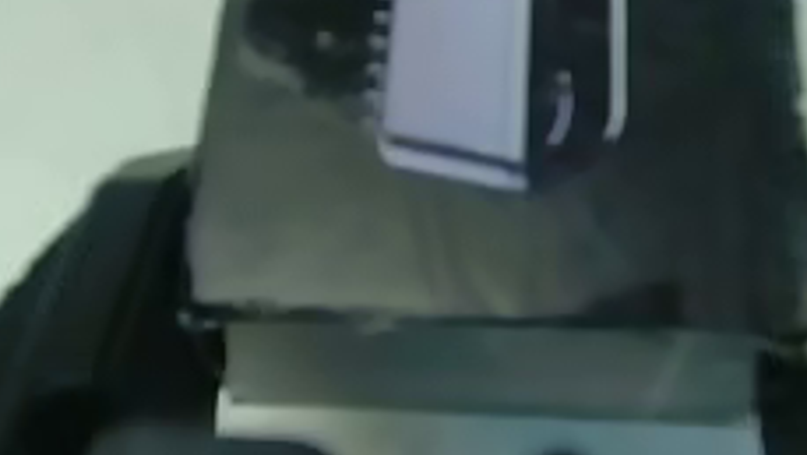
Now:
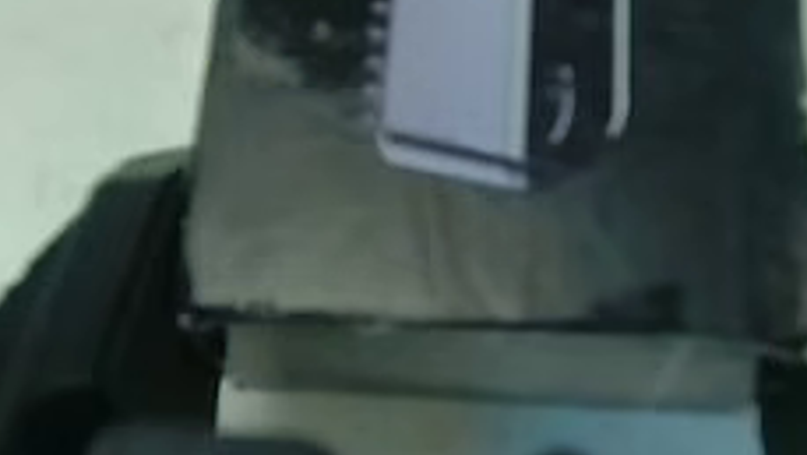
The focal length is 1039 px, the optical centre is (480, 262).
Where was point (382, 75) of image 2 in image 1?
moved
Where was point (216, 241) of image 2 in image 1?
moved
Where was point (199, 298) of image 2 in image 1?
on the gripper
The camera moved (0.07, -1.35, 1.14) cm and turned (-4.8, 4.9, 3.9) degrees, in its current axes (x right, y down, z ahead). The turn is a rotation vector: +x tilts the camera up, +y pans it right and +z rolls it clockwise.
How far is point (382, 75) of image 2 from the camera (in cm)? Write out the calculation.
In image 1: it moved, so can't triangulate
Depth by eye ≈ 9.3 cm
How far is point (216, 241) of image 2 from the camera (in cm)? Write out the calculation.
In image 1: it moved, so can't triangulate
Depth by eye ≈ 8.8 cm
